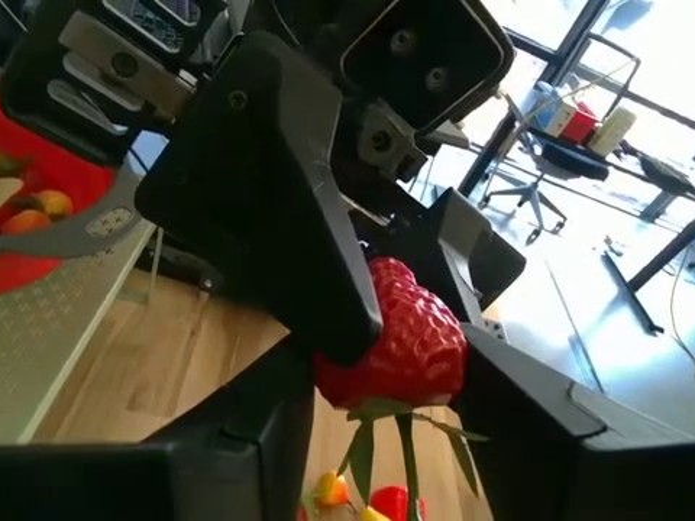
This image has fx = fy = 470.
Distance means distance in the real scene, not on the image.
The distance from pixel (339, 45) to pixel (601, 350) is 2.71m.
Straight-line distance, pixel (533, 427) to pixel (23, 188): 0.38m.
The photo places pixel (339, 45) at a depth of 0.15m.
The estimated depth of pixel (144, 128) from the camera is 0.13m.
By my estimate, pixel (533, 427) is 0.07m from the camera.
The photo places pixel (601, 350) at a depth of 2.45m.
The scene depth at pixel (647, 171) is 2.22m.
